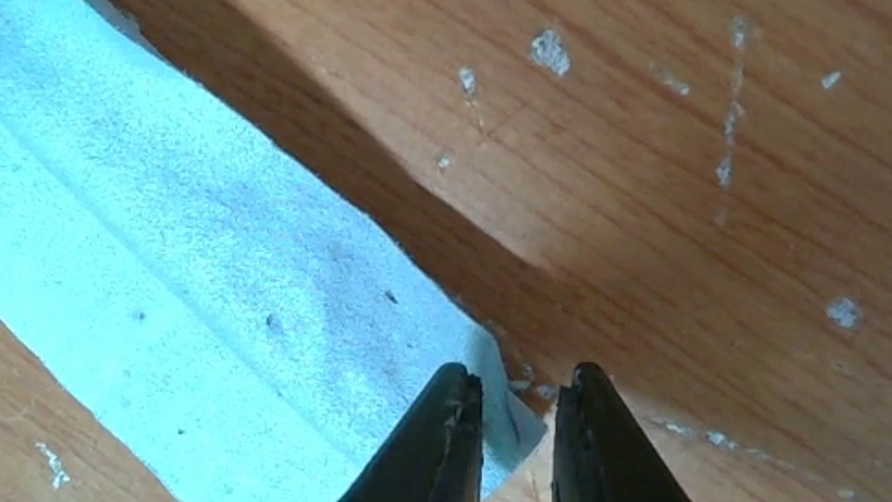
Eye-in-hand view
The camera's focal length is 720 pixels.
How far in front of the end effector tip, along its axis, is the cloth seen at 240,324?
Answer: 1.7 centimeters.
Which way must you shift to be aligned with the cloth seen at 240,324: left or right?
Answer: Left.
